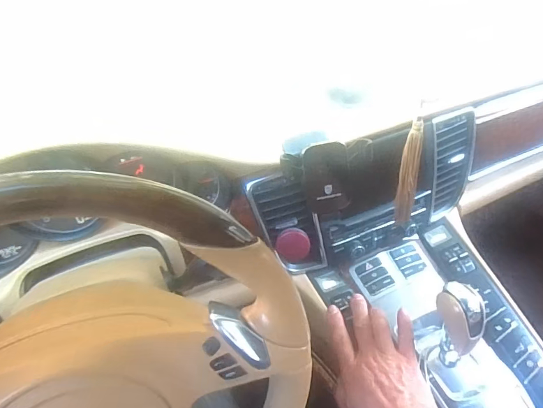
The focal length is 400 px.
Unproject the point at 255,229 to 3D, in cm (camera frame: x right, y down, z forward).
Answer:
(-2.0, 3.2, 50.5)

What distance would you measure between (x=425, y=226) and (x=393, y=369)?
0.783 feet

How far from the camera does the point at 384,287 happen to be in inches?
22.01

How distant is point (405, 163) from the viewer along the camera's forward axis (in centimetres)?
42.9

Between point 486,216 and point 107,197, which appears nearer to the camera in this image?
point 107,197

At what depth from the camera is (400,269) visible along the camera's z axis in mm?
573

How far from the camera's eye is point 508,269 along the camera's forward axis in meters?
1.158

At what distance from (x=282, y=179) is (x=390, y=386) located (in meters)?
0.263

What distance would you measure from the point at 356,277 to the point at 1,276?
45.2 centimetres

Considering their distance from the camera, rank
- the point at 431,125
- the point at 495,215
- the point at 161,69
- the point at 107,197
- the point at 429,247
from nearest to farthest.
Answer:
the point at 107,197 < the point at 431,125 < the point at 429,247 < the point at 495,215 < the point at 161,69

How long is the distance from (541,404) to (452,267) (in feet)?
0.613

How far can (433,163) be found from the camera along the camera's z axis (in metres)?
0.559

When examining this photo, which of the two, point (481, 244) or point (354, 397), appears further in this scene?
point (481, 244)

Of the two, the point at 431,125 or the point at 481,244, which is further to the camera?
the point at 481,244

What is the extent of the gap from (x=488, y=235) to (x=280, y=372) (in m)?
1.106

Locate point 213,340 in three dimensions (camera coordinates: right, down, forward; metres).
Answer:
(-0.044, 0.103, 0.303)

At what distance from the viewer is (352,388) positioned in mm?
454

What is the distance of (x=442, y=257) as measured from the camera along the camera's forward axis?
0.580 meters

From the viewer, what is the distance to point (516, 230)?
44.76 inches

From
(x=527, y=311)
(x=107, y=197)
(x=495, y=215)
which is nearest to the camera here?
(x=107, y=197)

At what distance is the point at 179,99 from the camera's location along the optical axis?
66.27 inches

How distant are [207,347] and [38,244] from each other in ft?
0.949

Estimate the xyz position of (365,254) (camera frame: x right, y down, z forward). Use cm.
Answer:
(13.6, 7.4, 58.1)
